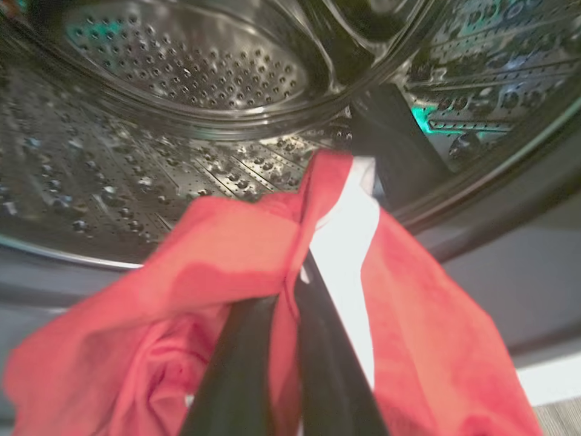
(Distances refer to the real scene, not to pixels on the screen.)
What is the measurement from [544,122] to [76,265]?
0.261 metres

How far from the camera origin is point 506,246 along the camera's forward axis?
13.6 cm

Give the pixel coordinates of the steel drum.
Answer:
(179, 60)

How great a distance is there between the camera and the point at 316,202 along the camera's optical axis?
0.340ft

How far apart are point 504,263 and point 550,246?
2.0cm

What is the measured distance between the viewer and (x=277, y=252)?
86 mm

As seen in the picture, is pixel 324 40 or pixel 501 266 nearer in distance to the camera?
pixel 501 266

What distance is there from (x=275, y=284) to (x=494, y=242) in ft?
0.386

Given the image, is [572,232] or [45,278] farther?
[45,278]

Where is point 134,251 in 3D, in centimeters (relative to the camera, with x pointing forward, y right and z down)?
(21.0, -11.0, 2.4)

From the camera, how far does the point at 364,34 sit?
14.69 inches

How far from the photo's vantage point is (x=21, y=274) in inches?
6.07

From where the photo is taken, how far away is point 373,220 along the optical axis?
0.355 ft

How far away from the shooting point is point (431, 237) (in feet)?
0.569

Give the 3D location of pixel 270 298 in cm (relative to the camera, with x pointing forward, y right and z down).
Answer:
(8.1, -0.5, 2.1)

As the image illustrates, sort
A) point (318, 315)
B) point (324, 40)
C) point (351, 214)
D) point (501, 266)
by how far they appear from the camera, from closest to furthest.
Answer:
point (318, 315) < point (351, 214) < point (501, 266) < point (324, 40)

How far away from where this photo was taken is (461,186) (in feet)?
0.559

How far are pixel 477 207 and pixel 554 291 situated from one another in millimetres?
53
